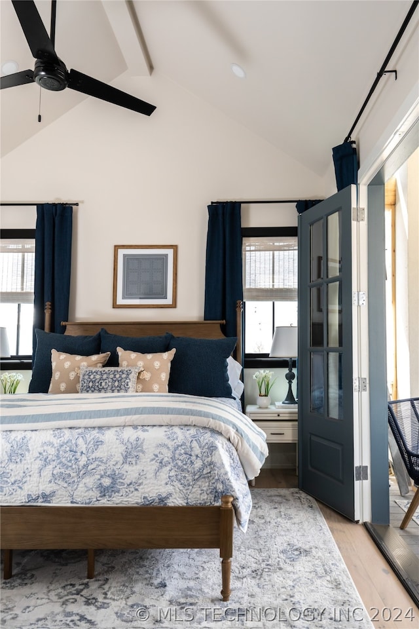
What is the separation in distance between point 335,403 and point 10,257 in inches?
130

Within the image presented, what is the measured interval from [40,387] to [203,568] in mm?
1947

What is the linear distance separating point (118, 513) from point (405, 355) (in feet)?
10.1

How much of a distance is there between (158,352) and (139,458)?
63.0 inches

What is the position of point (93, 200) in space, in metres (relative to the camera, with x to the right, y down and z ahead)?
(-1.13, -1.11, 4.38)

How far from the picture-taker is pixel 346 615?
6.13 feet

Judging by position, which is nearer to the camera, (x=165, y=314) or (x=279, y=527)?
(x=279, y=527)

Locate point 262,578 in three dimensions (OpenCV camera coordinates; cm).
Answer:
(25, 127, 215)

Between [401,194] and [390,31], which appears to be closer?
[390,31]

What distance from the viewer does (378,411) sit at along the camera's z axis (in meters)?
2.96

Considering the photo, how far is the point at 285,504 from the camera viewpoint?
3.17 metres

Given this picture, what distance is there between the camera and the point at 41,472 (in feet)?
6.75

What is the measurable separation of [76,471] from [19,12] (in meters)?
2.28

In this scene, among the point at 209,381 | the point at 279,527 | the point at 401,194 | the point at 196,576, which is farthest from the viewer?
the point at 401,194

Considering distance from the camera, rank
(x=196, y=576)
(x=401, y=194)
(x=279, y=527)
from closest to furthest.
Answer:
(x=196, y=576)
(x=279, y=527)
(x=401, y=194)

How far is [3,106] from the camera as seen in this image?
3863mm

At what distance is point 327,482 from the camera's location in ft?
10.4

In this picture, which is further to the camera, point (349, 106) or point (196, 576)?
point (349, 106)

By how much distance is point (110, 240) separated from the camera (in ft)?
14.2

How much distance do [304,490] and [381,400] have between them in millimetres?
1009

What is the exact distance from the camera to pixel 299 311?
367 centimetres

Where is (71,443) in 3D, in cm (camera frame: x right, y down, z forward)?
(-65, 60, 209)

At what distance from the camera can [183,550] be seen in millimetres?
2492
